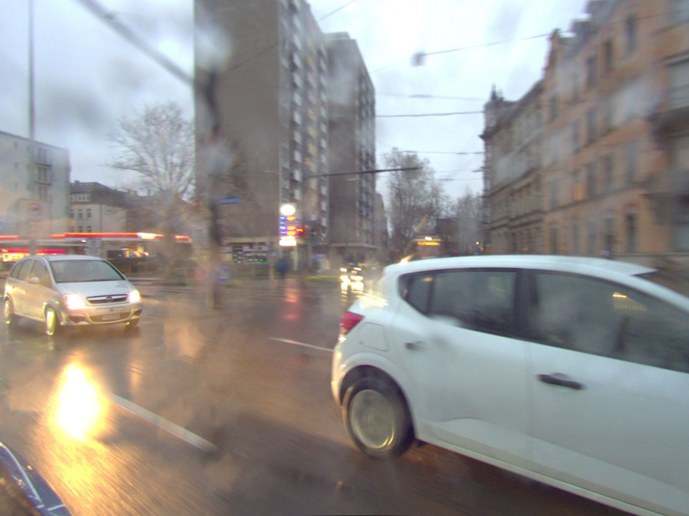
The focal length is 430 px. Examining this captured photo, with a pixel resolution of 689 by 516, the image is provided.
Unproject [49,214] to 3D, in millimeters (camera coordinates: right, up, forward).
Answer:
(-12651, 1827, 18993)

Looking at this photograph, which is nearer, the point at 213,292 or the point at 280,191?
the point at 213,292

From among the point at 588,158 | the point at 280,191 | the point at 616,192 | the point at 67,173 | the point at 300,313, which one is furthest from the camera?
the point at 280,191

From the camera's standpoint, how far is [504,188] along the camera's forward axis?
1919 inches

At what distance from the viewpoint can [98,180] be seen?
19.5m

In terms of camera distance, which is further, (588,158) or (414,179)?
(588,158)

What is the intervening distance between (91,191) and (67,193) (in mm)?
901

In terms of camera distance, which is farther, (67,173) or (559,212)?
(559,212)

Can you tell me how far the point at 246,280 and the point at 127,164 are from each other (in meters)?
11.4

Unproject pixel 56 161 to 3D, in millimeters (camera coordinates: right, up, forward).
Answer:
(-12193, 3955, 18703)

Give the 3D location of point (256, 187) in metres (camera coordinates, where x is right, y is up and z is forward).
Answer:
(-12.00, 9.40, 59.20)

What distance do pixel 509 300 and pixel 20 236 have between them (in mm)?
20898

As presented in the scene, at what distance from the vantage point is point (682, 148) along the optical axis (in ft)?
62.9

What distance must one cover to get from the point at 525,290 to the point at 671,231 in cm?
2217

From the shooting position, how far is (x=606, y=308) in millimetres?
2263

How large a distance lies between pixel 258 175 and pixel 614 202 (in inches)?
1782

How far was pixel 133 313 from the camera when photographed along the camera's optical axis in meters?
9.69

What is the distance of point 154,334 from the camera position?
11.6 m

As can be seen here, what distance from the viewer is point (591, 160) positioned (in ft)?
86.7

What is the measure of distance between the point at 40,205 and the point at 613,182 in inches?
1124

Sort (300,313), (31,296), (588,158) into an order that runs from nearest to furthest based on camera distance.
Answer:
(31,296) → (300,313) → (588,158)

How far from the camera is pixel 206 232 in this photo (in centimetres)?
2841

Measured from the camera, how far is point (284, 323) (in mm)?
9997
